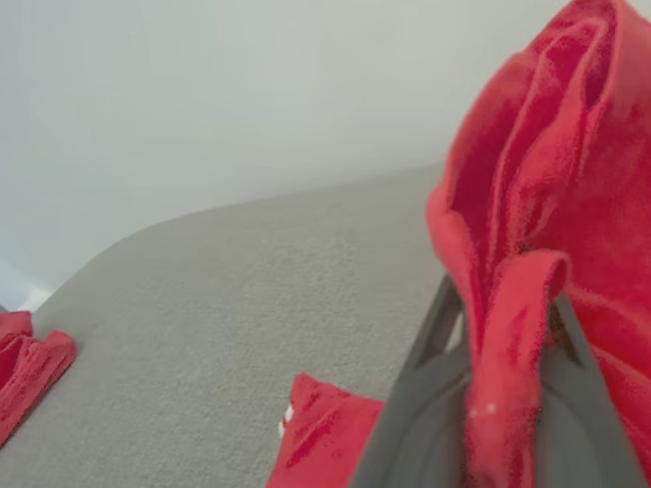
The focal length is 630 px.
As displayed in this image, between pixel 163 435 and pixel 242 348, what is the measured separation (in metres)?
0.06

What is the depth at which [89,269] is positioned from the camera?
760 millimetres

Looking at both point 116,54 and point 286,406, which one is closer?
point 286,406

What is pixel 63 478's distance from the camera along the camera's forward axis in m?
0.41

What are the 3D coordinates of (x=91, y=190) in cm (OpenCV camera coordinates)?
(-31.3, -7.5, 102.0)

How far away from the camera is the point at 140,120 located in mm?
858

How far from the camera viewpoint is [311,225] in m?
0.50

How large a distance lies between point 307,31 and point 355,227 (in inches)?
10.75

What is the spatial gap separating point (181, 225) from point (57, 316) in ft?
0.44

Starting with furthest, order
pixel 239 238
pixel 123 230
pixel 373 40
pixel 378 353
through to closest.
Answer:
pixel 123 230 → pixel 373 40 → pixel 239 238 → pixel 378 353

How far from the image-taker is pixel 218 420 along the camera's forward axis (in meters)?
0.36

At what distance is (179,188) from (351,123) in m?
0.31

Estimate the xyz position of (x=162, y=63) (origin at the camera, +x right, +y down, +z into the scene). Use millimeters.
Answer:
(-169, -197, 774)

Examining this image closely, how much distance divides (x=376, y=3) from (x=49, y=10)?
40.7 centimetres

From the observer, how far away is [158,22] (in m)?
0.74

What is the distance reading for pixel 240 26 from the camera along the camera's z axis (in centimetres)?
68.2

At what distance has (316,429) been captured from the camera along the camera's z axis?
285 millimetres

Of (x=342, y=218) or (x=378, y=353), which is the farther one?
(x=342, y=218)

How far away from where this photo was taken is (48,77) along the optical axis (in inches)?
35.11

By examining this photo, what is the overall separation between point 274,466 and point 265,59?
1.587ft

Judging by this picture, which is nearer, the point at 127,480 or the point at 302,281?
the point at 127,480

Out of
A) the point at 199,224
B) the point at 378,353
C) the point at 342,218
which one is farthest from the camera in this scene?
the point at 199,224

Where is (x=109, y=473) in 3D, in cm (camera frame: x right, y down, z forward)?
(-11.3, 12.4, 38.7)
